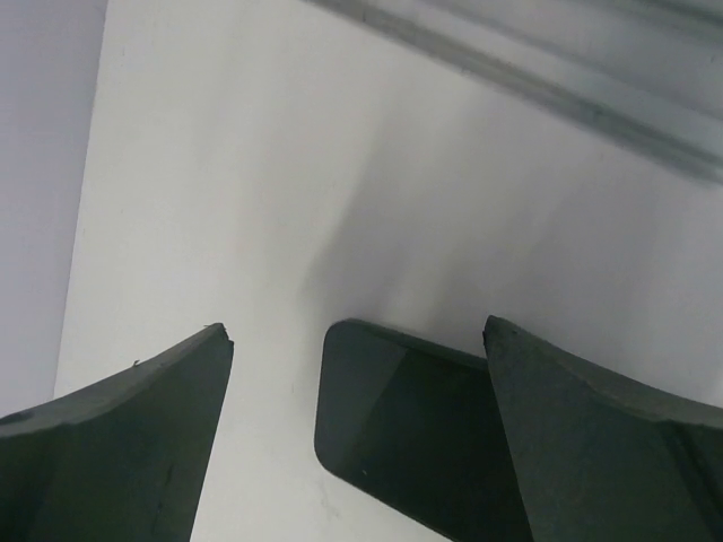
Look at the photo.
- Find the depth of the spot at x=67, y=75. Measure in cm. Format: JSON
- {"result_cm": 25.0}
- Range to the spot at x=225, y=410? Measure in cm. Format: JSON
- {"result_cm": 24.4}
- What's the range from the camera to the spot at x=269, y=372? Measure in cm. Format: JSON
- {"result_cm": 21.9}
